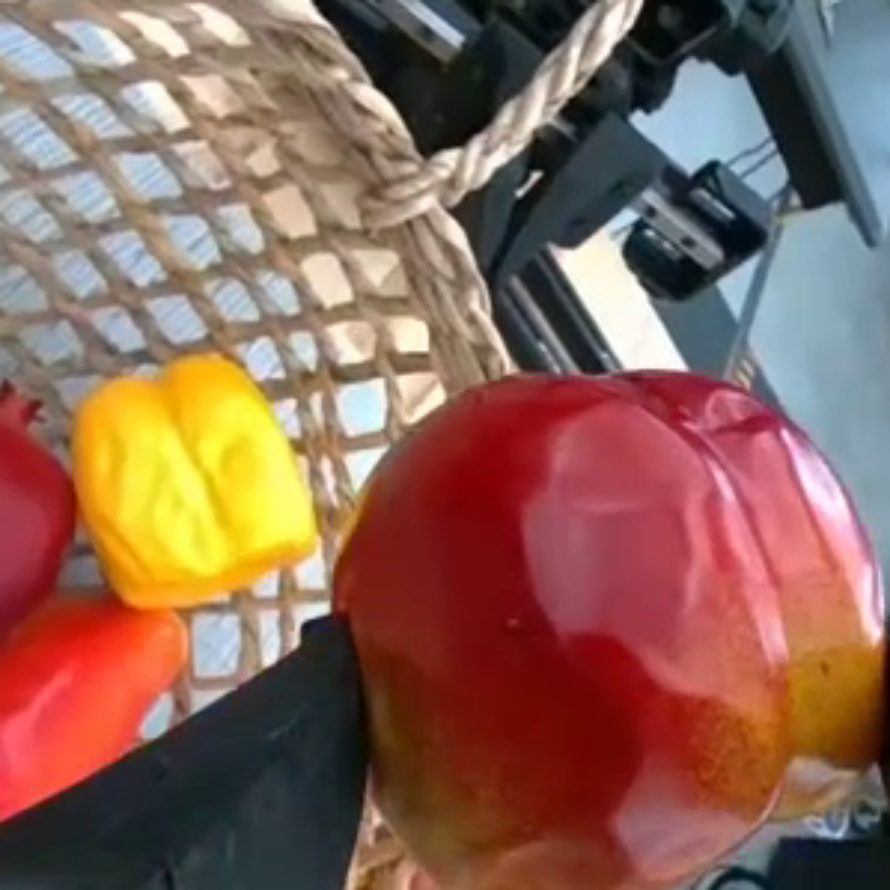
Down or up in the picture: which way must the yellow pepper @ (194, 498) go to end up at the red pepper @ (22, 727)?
down
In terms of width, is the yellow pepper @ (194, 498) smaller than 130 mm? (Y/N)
Y
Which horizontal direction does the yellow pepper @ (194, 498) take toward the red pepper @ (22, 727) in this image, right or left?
left
